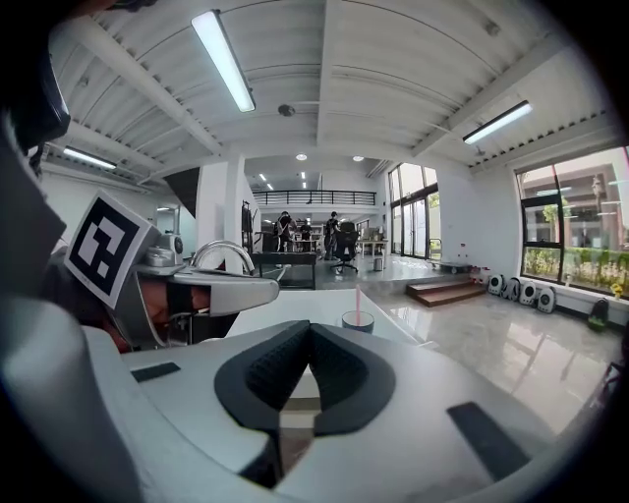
camera to the spot at pixel [402, 181] distance pls
Report lengths in m.
Answer: 4.91 metres
Would you say the spot at pixel [430, 208] or the spot at pixel [412, 217] is farther from the camera?
Answer: the spot at pixel [412, 217]
What distance is the spot at pixel [196, 212] from the camera at (m)?
Answer: 2.24 metres
How distant is the spot at pixel [430, 208] from the spot at pixel [296, 139] (m)?
Answer: 4.29 metres
How far apart are the spot at pixel [409, 197] and the spot at pixel [402, 181] in real space, point to point (m)?
Answer: 0.84 metres
Pick the nearer of the spot at pixel [409, 197] and the spot at pixel [403, 282].
Answer: the spot at pixel [403, 282]
Between the spot at pixel [196, 212] and the spot at pixel [412, 217], how far is it (m)?
Answer: 6.12 metres
Need depth of the spot at pixel [296, 139] from the camera. Report lengths in m.
Answer: 2.01 metres
